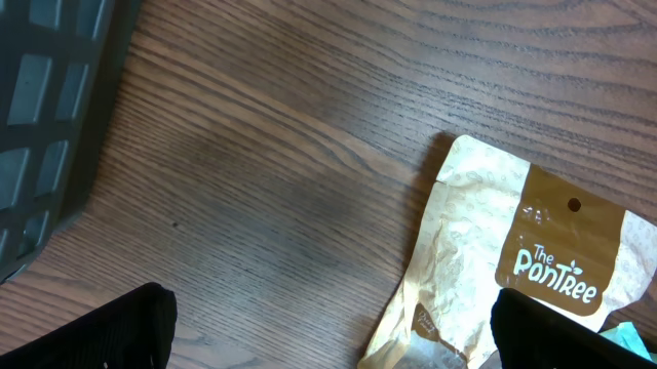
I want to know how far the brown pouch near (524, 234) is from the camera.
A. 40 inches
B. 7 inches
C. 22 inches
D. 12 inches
B.
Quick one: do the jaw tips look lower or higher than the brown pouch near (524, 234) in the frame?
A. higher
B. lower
B.
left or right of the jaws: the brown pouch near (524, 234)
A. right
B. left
A.
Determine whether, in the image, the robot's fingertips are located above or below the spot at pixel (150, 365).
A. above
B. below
A.
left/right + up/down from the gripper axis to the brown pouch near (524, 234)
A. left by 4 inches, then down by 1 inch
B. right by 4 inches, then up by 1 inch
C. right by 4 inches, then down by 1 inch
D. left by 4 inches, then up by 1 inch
C.
